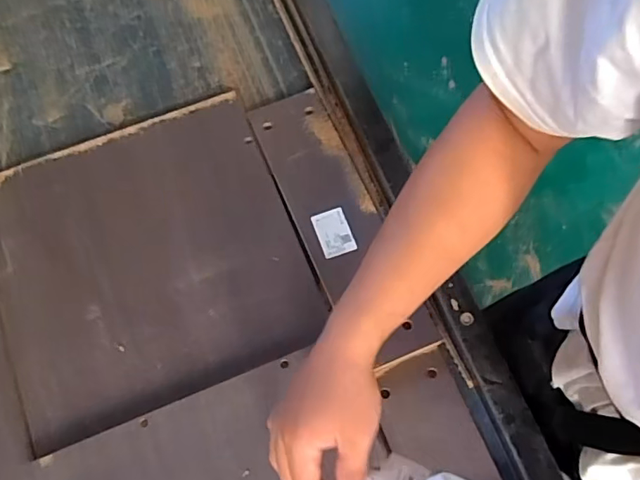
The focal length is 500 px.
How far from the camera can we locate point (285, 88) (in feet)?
2.448

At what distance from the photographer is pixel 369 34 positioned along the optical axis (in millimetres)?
1756

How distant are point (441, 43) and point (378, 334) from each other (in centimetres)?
160.0

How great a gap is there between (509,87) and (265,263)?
35.8 centimetres

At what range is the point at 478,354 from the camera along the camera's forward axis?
559mm

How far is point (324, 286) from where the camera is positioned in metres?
0.597

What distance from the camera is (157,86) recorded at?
2.460ft

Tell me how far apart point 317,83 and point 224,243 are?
0.267m

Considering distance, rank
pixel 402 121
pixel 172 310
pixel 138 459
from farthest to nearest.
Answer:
pixel 402 121
pixel 172 310
pixel 138 459

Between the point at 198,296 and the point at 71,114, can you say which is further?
the point at 71,114

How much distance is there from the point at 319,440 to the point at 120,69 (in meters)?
0.631

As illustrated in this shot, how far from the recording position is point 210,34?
0.778 metres

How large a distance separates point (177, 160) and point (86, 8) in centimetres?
31.2

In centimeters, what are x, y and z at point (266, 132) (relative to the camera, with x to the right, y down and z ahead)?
(-7.0, -13.8, 69.3)

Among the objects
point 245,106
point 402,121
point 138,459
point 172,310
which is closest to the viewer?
point 138,459

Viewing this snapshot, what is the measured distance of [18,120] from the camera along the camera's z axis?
73.3cm

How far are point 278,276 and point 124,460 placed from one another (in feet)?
0.879

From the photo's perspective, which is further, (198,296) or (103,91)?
(103,91)

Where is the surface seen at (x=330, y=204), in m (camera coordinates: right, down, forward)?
(0.014, -0.041, 0.642)

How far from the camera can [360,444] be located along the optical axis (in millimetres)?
354

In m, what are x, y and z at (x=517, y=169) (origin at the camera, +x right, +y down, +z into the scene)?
(0.152, -0.052, 0.394)

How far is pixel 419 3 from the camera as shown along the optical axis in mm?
1797

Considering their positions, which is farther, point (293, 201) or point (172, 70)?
point (172, 70)
